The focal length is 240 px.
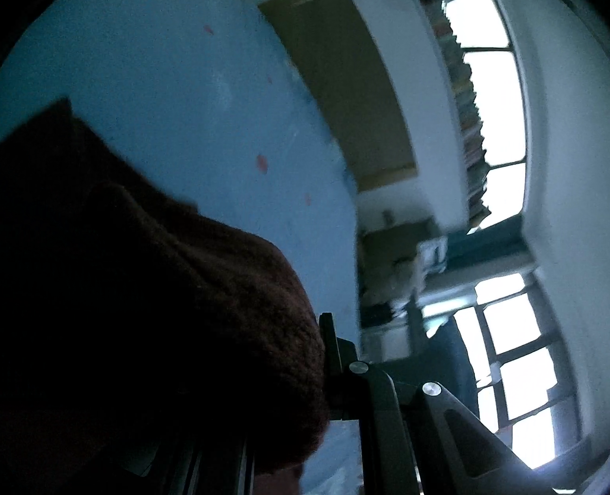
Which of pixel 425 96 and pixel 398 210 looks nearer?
pixel 425 96

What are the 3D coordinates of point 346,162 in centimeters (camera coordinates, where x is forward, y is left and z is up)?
(157.8, -28.3, 59.3)

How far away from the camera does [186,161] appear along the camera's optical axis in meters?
0.325

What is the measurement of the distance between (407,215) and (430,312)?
1.027m

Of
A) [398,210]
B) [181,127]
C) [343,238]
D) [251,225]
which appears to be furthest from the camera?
[398,210]

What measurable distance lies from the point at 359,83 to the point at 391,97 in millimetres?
220

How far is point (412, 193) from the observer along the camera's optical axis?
173.7 centimetres

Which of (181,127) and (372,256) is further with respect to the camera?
(372,256)

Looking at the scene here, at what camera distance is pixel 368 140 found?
4.782 feet

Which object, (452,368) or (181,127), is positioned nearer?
(181,127)

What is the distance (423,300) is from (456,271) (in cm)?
47.3

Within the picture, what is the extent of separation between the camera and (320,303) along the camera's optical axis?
0.690m

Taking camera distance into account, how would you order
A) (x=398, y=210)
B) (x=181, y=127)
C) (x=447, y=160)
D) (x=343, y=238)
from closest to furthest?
(x=181, y=127) → (x=343, y=238) → (x=447, y=160) → (x=398, y=210)

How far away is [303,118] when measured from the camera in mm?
984

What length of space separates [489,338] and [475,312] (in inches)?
13.82

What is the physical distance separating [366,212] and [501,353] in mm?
2065

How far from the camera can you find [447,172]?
5.135 feet

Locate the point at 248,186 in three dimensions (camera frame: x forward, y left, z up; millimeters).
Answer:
(482, 117, 128)

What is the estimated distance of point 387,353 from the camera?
6.224ft

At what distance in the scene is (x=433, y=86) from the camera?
115.5 cm

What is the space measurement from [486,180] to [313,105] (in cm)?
153.9

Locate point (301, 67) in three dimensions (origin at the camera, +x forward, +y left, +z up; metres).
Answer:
(1.161, 0.023, 1.092)

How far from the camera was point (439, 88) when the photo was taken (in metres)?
1.157
